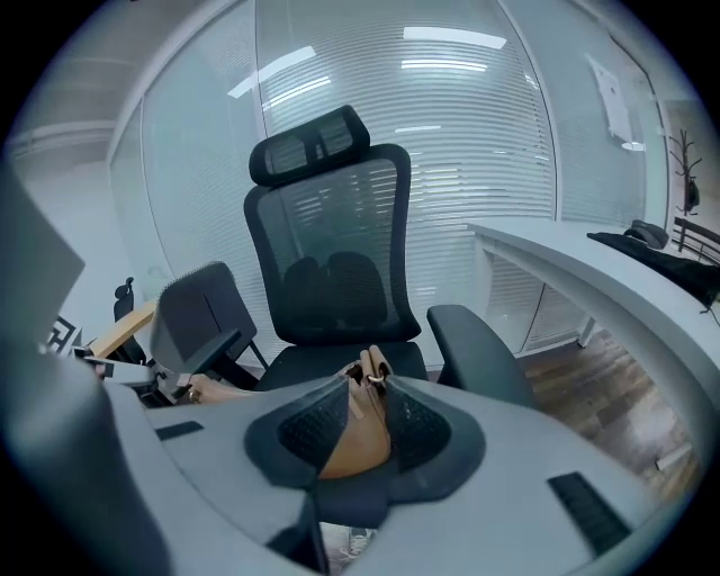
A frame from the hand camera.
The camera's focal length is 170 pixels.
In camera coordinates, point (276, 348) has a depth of 36.6 inches.
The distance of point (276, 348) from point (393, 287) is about 33.4 inches.
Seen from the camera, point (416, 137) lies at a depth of 16.5 inches.
